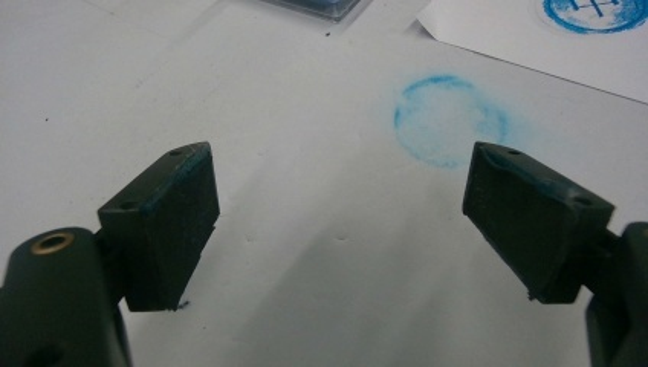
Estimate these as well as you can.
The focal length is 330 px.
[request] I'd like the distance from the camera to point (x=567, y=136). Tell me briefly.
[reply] About 129 millimetres.
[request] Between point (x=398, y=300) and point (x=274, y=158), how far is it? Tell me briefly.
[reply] About 78 millimetres apart.
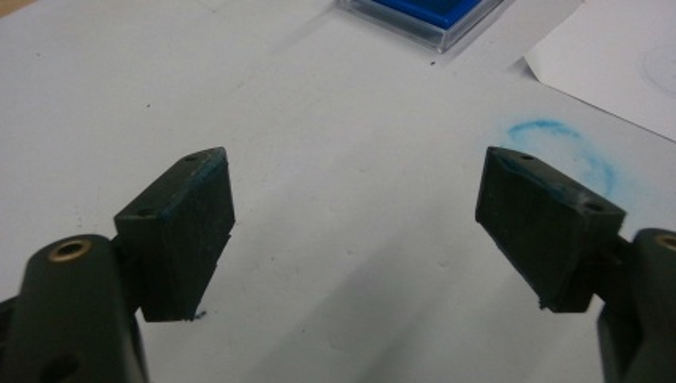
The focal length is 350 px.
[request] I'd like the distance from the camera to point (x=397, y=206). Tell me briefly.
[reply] About 149 millimetres.
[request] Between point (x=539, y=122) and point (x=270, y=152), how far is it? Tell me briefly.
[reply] About 131 millimetres apart.
